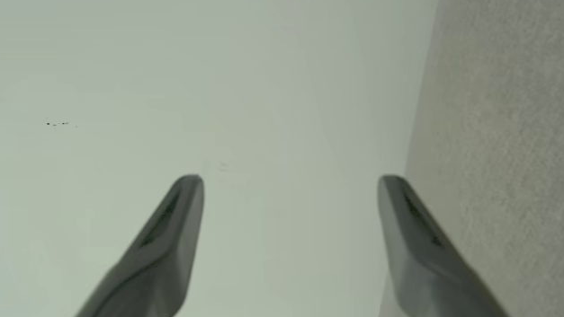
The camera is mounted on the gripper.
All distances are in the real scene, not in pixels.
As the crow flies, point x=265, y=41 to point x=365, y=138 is 227 mm.
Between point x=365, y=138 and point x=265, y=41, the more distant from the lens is point x=365, y=138.
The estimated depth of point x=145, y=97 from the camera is 674 mm.
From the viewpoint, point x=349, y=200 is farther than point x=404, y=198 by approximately 695 mm.
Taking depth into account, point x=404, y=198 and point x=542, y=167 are 156 mm apart.
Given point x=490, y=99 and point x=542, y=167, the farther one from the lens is point x=490, y=99.
